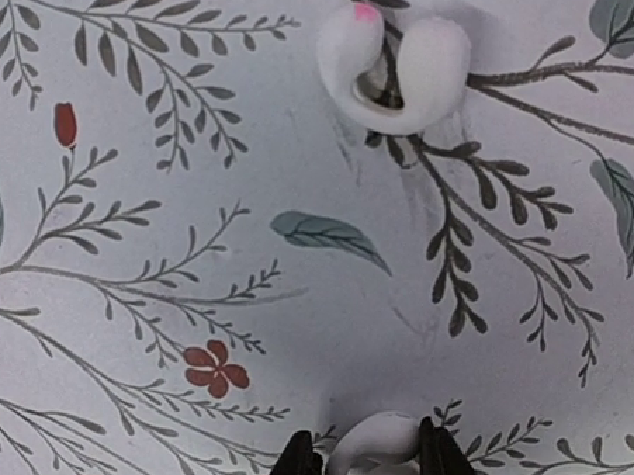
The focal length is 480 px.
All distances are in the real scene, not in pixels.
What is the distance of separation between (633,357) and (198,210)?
10.5 cm

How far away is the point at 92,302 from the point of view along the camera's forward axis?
10.0 cm

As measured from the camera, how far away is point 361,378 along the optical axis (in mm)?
99

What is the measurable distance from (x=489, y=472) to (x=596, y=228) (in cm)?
6.4

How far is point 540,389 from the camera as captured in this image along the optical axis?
0.098 m

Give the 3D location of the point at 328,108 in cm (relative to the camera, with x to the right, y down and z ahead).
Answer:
(0.2, -2.4, 8.9)

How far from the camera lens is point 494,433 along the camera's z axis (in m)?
0.100

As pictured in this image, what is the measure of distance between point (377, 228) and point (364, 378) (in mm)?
33

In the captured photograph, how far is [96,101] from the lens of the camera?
0.092 m

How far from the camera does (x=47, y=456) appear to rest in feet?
0.363

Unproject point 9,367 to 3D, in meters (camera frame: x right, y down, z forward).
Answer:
(-0.081, 0.035, 0.106)

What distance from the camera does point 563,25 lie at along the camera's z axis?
0.270ft

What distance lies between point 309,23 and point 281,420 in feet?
0.276

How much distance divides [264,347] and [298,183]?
0.035 m

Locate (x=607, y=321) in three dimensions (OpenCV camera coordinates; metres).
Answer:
(0.065, 0.020, 0.094)

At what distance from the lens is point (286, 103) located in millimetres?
89

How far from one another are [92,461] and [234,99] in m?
0.099

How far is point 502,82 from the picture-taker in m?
0.086
